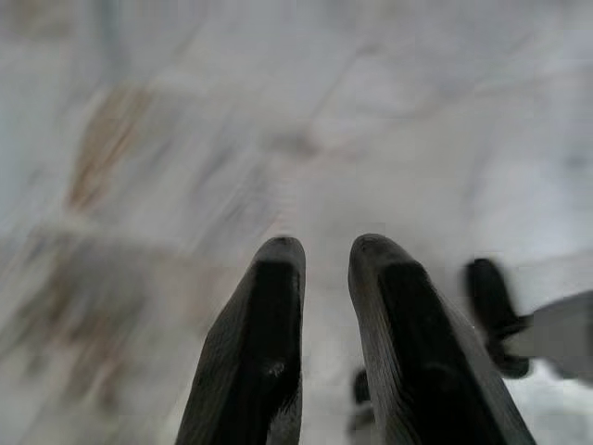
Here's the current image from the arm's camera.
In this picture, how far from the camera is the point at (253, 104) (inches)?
32.7 inches
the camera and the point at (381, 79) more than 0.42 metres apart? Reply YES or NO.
YES
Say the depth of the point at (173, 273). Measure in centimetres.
80.6 centimetres
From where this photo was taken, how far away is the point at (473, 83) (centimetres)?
81.4 centimetres
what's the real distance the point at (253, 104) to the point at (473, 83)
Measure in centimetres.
47.9 centimetres
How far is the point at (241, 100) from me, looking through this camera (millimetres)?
834 millimetres
